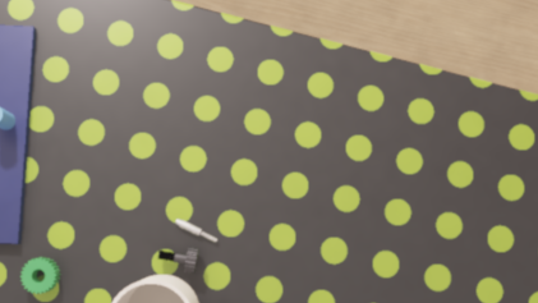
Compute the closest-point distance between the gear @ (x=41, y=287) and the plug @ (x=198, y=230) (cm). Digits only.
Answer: 12
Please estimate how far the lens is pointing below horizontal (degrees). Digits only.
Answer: 83
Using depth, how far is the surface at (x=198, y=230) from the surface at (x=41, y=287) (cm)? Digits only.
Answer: 16
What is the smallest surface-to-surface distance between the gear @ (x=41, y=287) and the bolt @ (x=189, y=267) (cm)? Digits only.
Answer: 10
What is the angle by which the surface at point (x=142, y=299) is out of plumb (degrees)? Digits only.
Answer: 90
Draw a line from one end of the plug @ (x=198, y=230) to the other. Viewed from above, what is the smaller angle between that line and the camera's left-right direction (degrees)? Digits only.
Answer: 26
